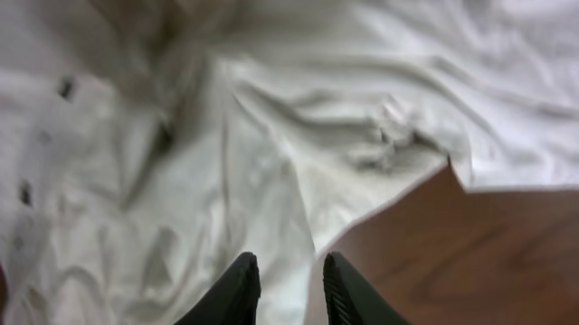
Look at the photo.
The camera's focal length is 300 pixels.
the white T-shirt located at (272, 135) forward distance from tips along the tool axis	82 mm
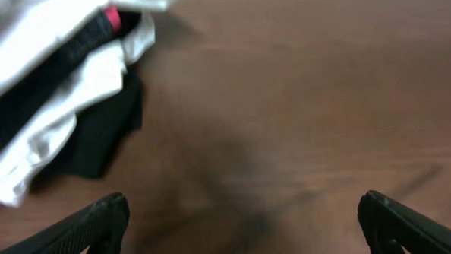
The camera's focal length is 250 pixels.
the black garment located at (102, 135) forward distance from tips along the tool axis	95 mm
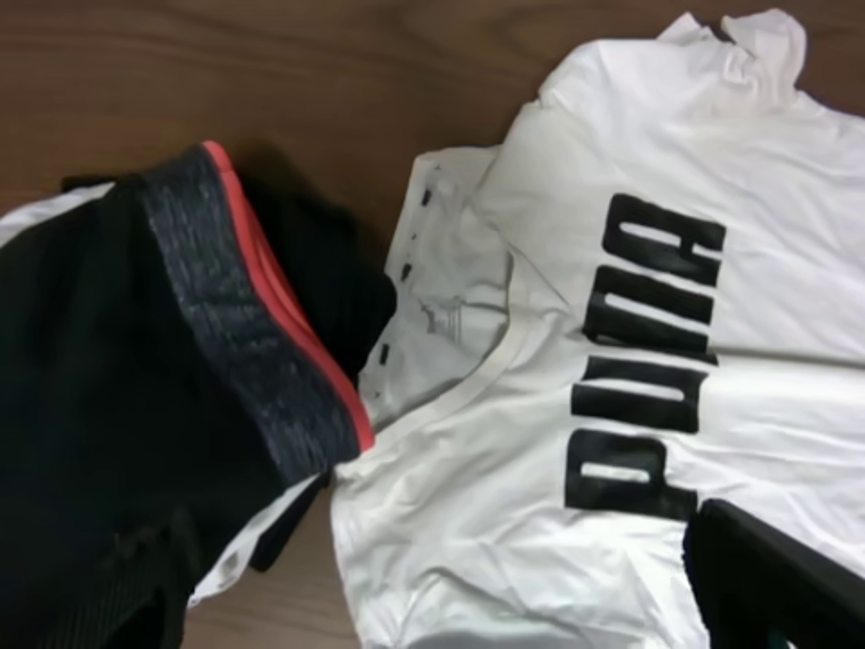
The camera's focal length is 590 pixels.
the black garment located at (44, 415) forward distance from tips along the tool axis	137 mm
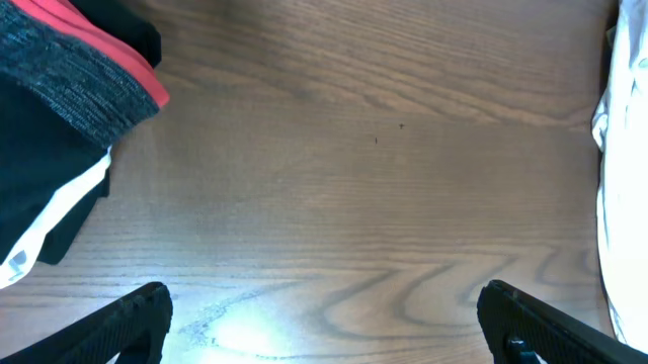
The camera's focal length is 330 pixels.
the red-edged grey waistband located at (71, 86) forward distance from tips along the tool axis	84 mm
